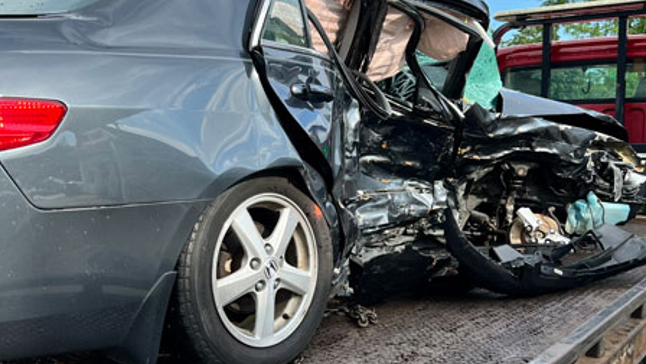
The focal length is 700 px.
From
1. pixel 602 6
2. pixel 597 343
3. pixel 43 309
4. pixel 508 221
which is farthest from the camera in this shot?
pixel 602 6

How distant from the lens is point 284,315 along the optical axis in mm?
2249

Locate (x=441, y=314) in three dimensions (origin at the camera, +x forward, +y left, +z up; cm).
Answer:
(284, -47, -53)

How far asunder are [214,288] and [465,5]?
1.89 m

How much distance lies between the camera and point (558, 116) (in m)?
4.08

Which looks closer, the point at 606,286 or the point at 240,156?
the point at 240,156

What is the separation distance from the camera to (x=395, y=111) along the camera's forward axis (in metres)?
3.03

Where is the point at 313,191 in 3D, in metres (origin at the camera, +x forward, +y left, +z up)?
(2.34, 0.03, -0.03)

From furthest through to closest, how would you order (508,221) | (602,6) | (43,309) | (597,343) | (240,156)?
(602,6)
(508,221)
(597,343)
(240,156)
(43,309)

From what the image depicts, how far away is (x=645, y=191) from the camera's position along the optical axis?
18.8ft

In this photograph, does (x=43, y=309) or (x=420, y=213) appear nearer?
(x=43, y=309)

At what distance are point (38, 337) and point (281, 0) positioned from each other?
132 centimetres

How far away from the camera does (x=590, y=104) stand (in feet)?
20.7

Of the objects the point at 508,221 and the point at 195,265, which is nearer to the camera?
the point at 195,265

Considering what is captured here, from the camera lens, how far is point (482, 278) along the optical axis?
3.04m

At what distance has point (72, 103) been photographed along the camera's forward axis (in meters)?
1.68

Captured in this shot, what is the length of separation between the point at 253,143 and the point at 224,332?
21.9 inches

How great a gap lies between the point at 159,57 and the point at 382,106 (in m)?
1.18

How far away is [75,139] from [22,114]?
0.13m

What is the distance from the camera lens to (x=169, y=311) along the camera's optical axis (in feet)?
6.40

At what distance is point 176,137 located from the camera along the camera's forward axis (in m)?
1.87

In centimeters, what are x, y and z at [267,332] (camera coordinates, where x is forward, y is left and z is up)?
(213, 17, -46)

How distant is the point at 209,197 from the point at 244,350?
0.48 meters
